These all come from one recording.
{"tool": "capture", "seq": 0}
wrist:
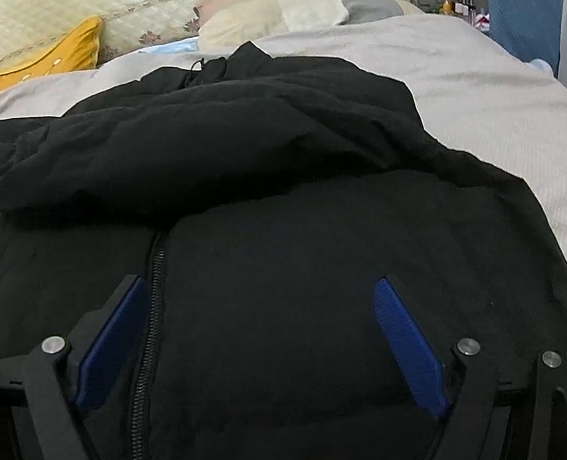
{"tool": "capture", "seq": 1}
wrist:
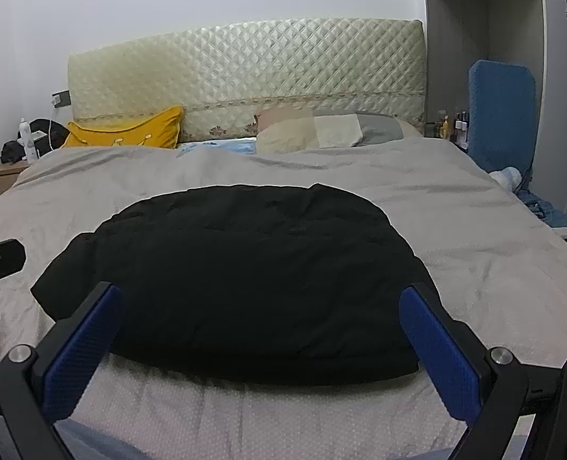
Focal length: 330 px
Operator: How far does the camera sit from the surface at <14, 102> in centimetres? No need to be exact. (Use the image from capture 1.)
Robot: 131 cm
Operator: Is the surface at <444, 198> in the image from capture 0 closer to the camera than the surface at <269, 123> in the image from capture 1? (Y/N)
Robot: Y
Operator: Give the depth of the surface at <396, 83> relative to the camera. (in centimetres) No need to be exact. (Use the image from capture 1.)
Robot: 131 cm
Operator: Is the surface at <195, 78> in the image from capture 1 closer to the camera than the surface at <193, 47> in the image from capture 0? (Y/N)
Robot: N
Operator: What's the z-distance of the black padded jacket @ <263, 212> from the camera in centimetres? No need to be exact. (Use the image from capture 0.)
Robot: 23 cm
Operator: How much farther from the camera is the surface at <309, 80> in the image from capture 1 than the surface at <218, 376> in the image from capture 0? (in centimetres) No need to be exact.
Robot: 116 cm
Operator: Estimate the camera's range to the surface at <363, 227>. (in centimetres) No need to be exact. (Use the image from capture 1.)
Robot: 46 cm
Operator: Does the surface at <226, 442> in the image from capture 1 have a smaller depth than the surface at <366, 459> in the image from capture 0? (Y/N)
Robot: N
